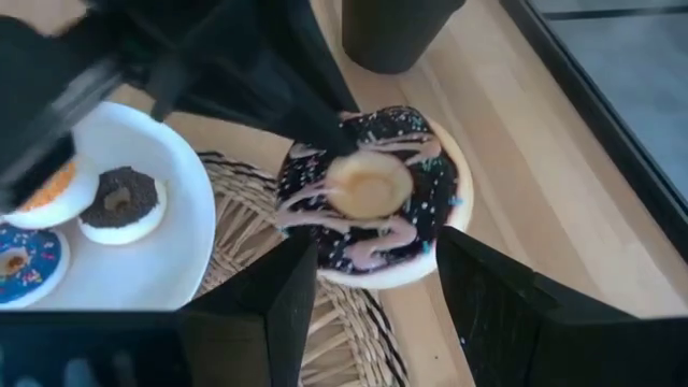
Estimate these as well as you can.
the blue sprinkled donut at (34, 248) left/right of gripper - Left
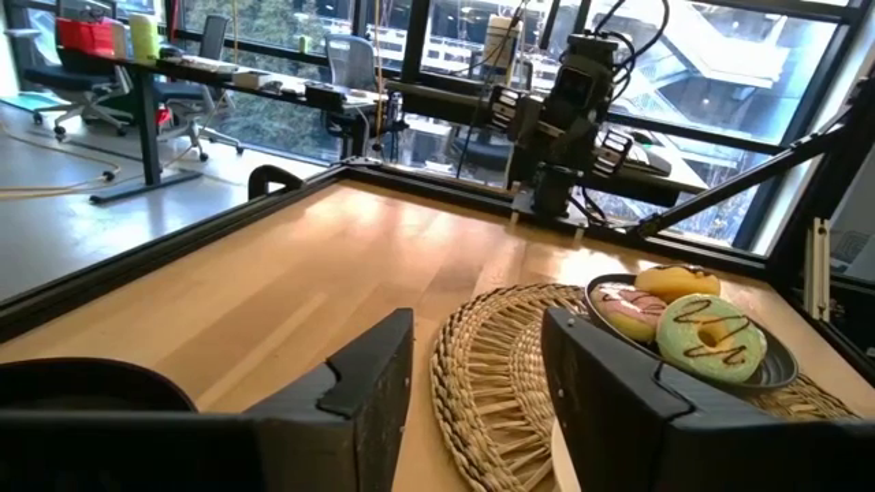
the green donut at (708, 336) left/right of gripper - Right
